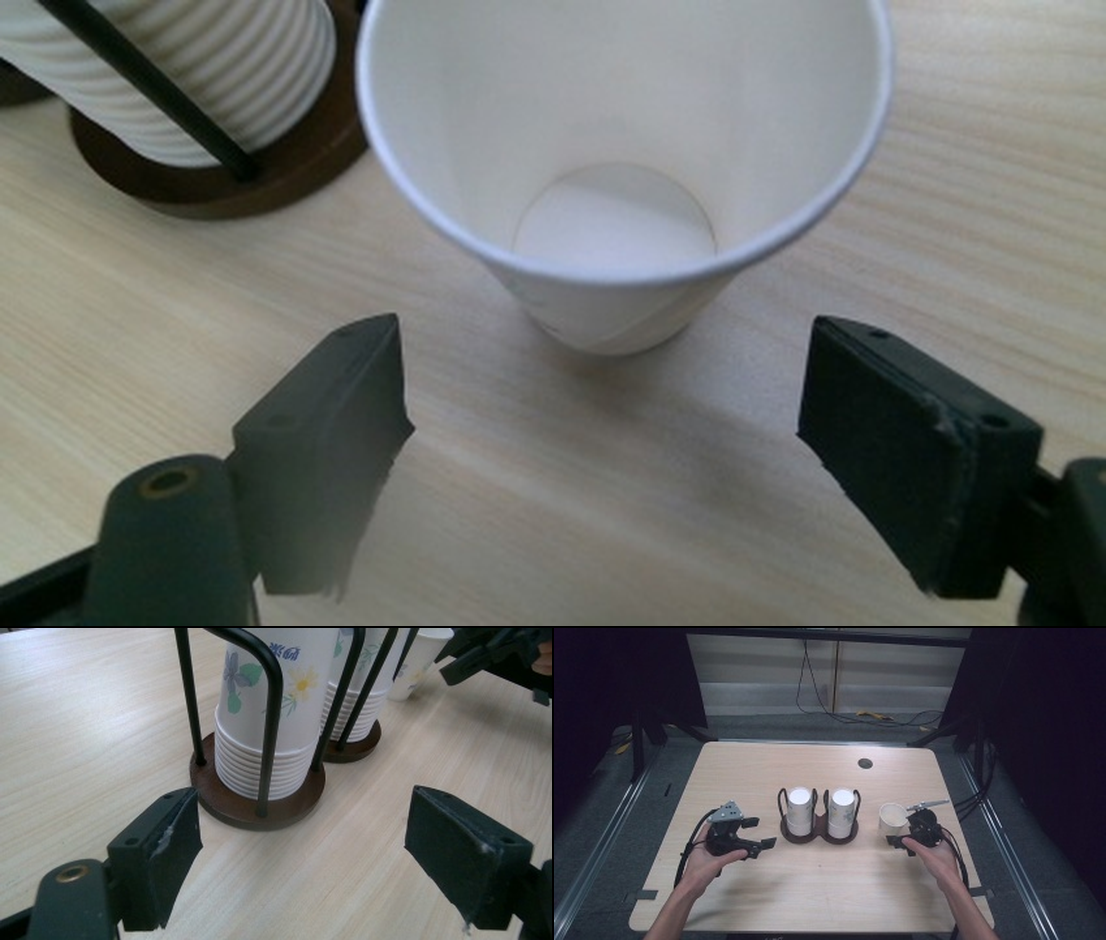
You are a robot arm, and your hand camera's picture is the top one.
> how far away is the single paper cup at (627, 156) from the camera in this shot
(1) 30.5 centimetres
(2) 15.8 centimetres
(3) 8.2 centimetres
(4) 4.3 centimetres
2
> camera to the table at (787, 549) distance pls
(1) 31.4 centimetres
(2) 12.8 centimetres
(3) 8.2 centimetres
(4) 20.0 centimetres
2
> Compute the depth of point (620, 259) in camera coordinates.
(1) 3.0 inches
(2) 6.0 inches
2
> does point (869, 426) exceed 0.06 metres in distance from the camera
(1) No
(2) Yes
2
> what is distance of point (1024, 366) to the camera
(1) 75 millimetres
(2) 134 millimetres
2
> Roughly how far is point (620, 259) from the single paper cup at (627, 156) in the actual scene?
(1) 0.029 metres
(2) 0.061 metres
1
